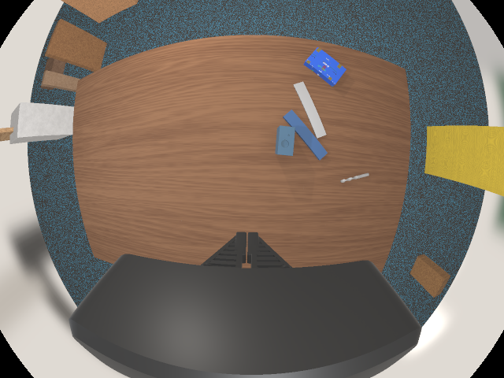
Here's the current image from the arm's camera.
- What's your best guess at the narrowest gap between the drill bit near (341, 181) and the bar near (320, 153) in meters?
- About 0.09 m
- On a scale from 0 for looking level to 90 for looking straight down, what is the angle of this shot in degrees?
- About 77°
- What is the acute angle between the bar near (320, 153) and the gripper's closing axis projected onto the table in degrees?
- About 46°
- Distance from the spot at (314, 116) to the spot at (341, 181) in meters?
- About 0.20 m
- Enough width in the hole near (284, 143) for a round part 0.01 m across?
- Yep
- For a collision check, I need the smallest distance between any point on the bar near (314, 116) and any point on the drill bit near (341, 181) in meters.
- About 0.14 m
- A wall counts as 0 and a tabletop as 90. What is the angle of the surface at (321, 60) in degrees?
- About 90°
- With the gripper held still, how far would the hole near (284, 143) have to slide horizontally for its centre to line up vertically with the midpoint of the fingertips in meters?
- About 0.10 m
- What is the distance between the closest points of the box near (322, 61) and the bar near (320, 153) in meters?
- About 0.14 m
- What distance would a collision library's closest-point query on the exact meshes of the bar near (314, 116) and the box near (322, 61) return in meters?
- About 0.05 m
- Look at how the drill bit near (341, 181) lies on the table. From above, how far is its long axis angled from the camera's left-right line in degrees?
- About 14°
